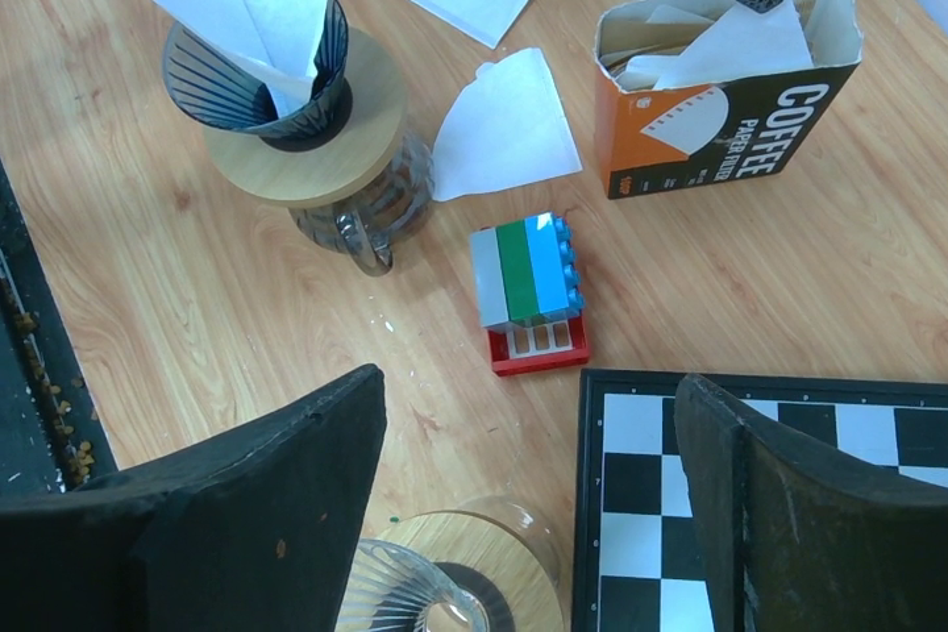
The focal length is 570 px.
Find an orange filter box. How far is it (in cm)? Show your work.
Location: (702, 134)
Edge pixels: (597, 99), (832, 99)
Size in pixels = 832 - 597 = 235 px
Real size ≈ 13.8 cm
Depth = focal length · real size / size in pixels = 570 · 13.8 / 235 = 33.5 cm
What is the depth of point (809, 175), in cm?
42.4
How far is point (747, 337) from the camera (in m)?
0.398
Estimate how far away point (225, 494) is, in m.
0.077
